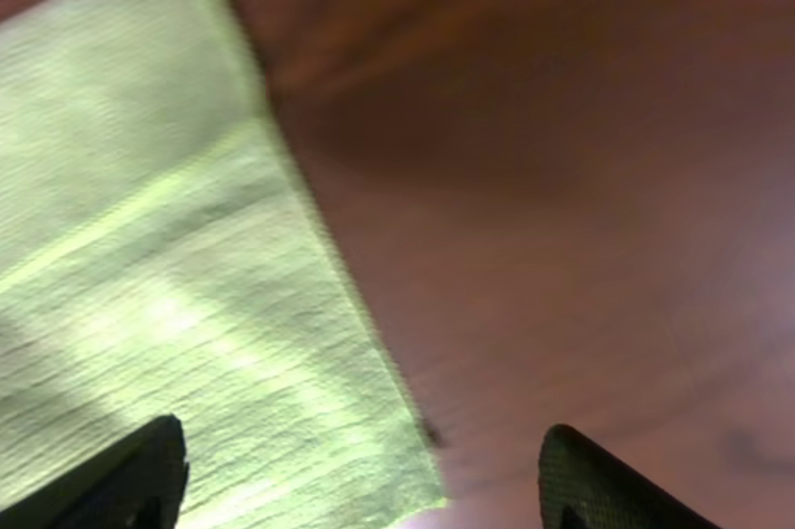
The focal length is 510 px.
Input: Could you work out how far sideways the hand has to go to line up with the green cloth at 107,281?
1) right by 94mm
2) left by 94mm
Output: 2
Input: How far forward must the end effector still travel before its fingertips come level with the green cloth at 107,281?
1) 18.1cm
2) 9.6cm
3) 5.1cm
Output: 2
